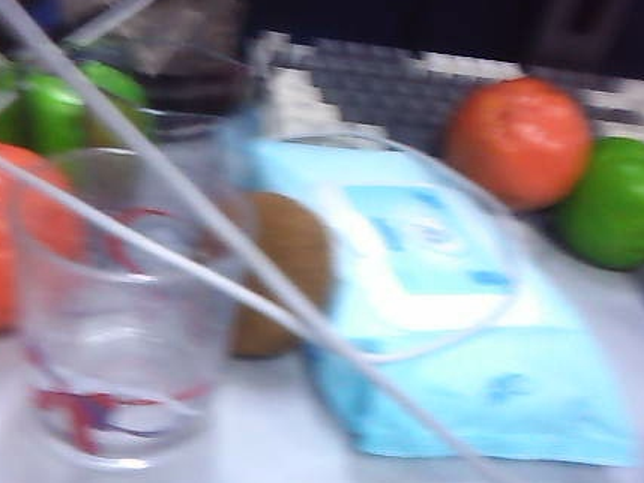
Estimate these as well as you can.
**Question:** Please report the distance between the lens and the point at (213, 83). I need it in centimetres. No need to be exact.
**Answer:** 47 centimetres.

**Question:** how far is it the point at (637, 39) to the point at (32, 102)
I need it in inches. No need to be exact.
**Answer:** Approximately 20 inches.

